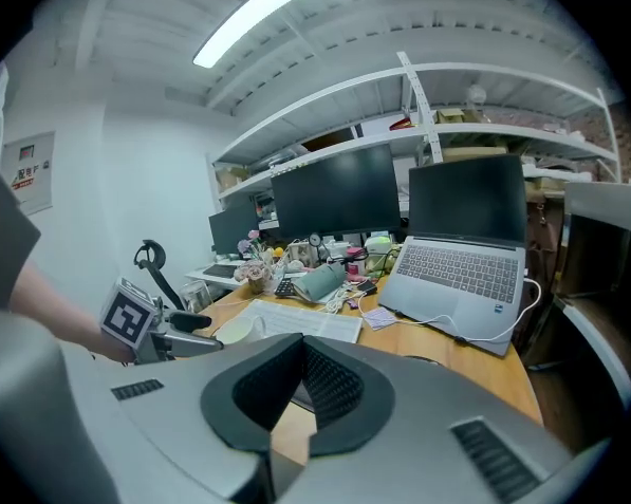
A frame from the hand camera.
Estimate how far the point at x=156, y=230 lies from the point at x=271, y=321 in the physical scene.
Somewhere around 1465mm.
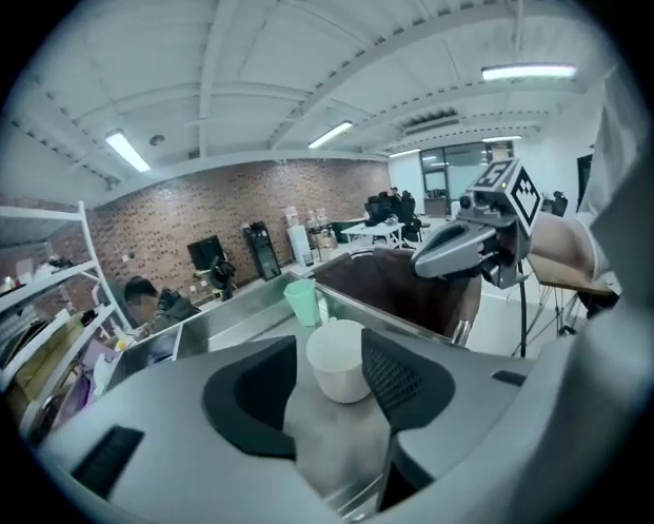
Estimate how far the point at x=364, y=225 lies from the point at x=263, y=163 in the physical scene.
Somewhere around 2564mm.
